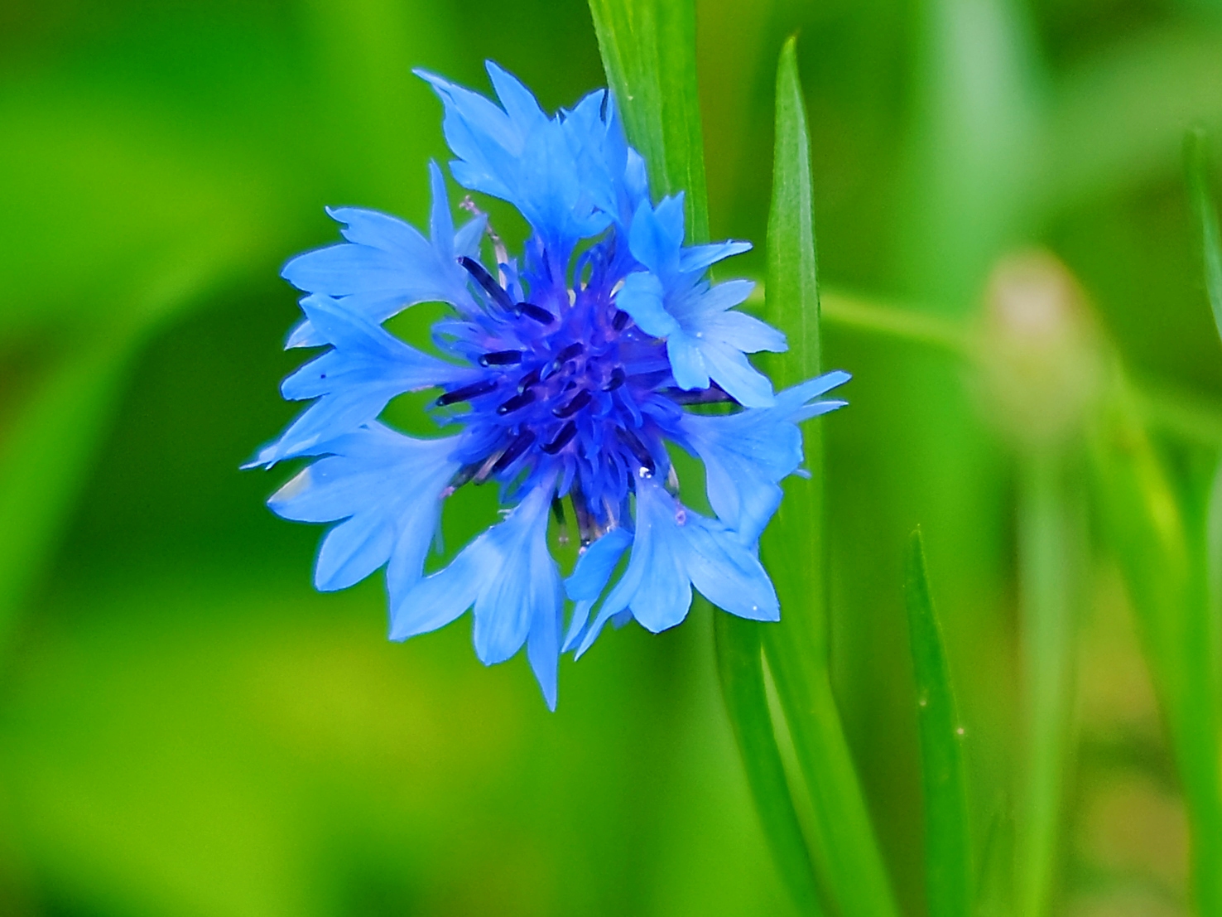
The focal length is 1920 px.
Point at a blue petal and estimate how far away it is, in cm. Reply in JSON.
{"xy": [496, 592], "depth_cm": 12.1}
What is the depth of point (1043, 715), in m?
0.143
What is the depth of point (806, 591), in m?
0.122
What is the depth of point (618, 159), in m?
0.113
